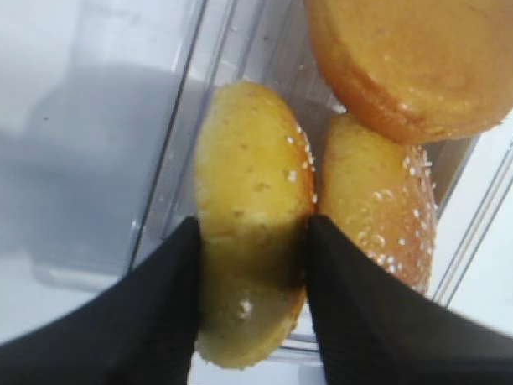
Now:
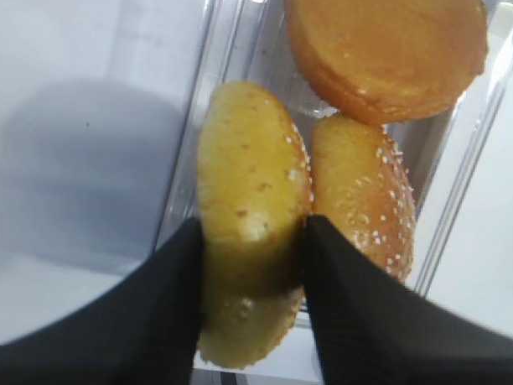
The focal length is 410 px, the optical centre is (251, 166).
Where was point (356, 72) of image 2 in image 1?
[397, 81]
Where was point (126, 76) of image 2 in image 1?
[95, 62]
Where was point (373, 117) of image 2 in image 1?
[412, 136]
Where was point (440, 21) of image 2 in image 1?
[493, 16]
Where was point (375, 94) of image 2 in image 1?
[419, 110]
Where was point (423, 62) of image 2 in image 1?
[474, 69]
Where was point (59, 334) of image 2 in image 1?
on the gripper
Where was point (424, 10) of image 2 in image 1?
[476, 1]
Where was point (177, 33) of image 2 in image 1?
[160, 8]
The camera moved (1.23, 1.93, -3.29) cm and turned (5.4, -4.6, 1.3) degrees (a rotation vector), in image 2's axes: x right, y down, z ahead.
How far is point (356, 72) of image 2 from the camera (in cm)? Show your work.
In image 1: (397, 81)
Lens distortion: small
With the camera's turn undone = (397, 81) rotated by (-5.4, 4.6, -1.3) degrees = (431, 115)
Parallax in x = 431 - 356 = 75 px
Pixels from centre = 431 - 251 = 180 px
Depth = (focal length * move right - pixels from centre * move ahead) / parallax = (410 * 1.23 - 180 * (-3.29)) / 75 = (504.3 - (-592.2)) / 75 = 1096.5 / 75 = 14.6 cm
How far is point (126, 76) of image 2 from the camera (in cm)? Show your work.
In image 1: (95, 62)
Lens distortion: small
With the camera's turn undone = (95, 62) rotated by (-5.4, 4.6, -1.3) degrees = (132, 107)
Parallax in y = 107 - 76 = 31 px
Pixels from centre = 107 - 166 = -59 px
Depth = (focal length * move down - pixels from centre * move ahead) / parallax = (410 * 1.93 - (-59) * (-3.29)) / 31 = (791.3 - 194.11) / 31 = 597.19 / 31 = 19.3 cm
